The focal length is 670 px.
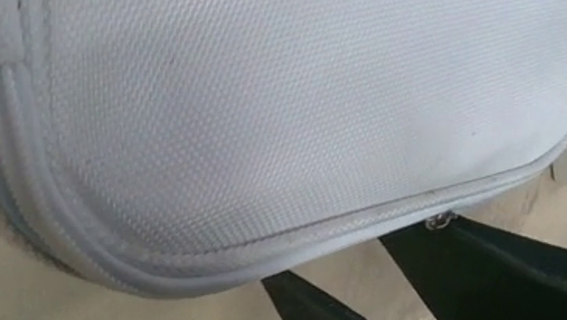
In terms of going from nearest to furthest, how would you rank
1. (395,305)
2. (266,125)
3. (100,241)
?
(100,241) → (266,125) → (395,305)

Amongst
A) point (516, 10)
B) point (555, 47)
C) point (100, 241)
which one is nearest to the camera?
point (100, 241)

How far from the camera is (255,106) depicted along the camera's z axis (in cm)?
14.1

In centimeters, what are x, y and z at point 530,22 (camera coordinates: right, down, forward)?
(7.6, -4.2, 21.7)

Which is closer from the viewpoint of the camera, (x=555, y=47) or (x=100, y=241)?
(x=100, y=241)

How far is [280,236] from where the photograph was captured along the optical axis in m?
0.150

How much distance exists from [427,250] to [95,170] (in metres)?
0.148

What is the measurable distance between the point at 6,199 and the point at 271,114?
58 mm

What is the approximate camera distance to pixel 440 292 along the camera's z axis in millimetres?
246

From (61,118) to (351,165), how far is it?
0.076 m

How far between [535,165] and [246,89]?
141mm

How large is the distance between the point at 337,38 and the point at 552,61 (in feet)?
0.359

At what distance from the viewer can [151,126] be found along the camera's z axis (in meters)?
0.125

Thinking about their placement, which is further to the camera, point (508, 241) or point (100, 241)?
point (508, 241)

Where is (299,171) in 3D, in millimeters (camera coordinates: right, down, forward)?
(3, 3, 152)

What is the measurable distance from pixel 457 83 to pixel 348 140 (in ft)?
0.155

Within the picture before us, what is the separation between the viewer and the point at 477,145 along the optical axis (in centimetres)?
20.6

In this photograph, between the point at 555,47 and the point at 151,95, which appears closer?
the point at 151,95

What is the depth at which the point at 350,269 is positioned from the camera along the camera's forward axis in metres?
0.352

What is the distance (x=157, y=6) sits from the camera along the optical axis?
120 millimetres

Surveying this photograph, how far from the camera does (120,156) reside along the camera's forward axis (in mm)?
121

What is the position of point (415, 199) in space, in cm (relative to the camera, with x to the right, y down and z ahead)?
(3.6, 1.1, 18.9)

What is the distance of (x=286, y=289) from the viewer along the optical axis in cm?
20.5
